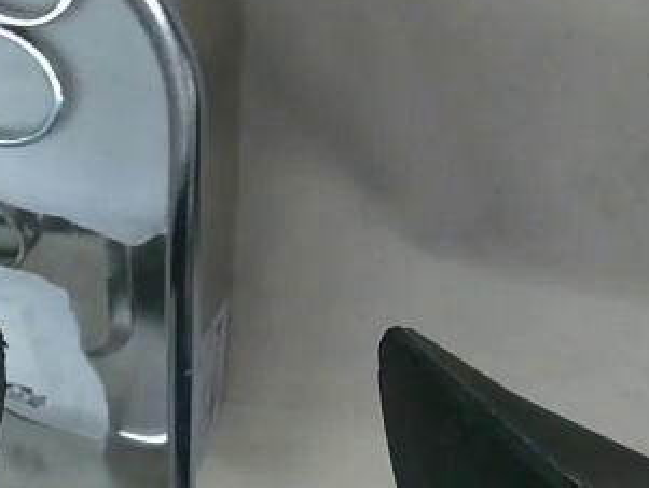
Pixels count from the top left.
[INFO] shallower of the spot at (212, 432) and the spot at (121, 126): spot at (121, 126)
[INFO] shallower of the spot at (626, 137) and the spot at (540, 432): spot at (540, 432)
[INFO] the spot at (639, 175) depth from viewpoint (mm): 159
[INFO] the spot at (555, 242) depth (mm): 170
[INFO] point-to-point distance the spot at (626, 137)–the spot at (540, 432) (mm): 74
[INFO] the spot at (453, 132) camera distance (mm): 162
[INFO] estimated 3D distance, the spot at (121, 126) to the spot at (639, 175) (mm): 98
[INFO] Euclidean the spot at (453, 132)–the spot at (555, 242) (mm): 30
